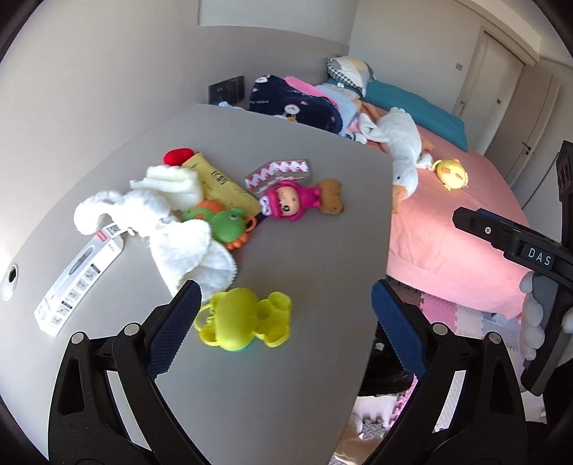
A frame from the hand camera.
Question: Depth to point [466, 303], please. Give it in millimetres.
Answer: About 900mm

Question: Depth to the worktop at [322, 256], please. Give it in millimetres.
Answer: About 227mm

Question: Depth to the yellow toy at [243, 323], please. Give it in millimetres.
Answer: About 144mm

